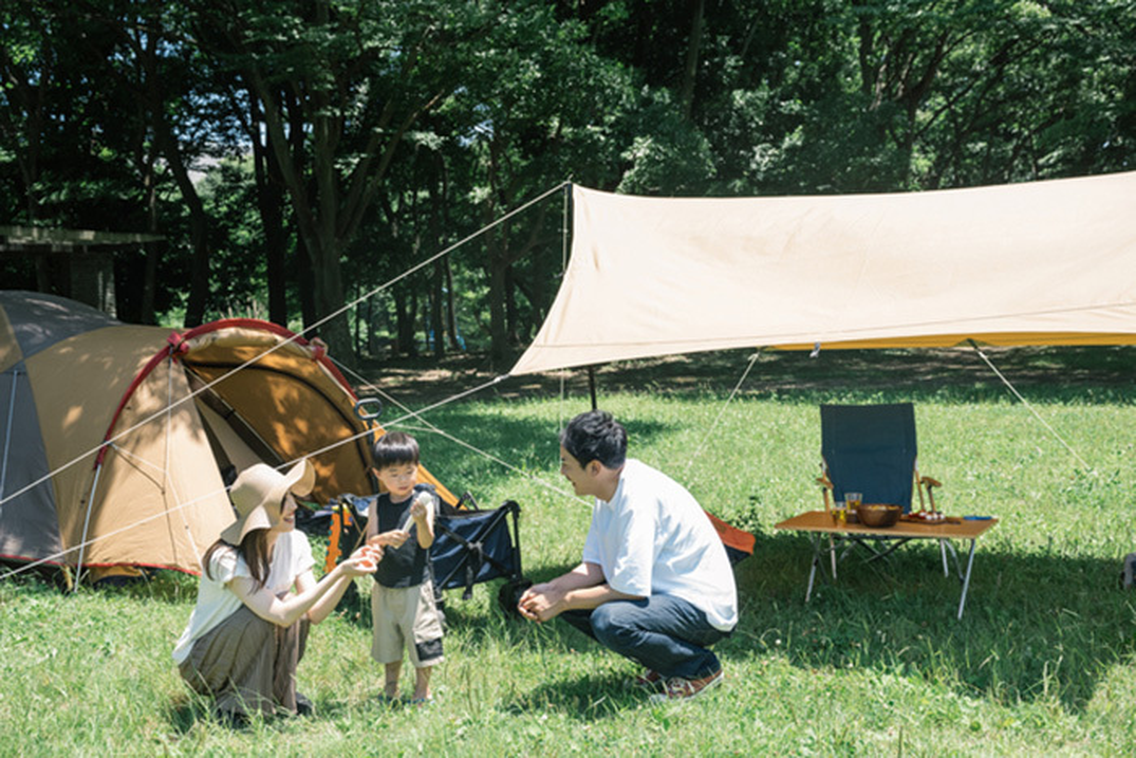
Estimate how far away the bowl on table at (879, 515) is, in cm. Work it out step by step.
Endpoints: (856, 512), (902, 513)
Actual size ≈ 22.8 cm
Apparent size = sqrt((902 - 856)^2 + (513 - 512)^2) = 46 px
Focal length ≈ 940 px
Depth = focal length * actual size / apparent size = 940 * 22.8 / 46 = 465.9 cm
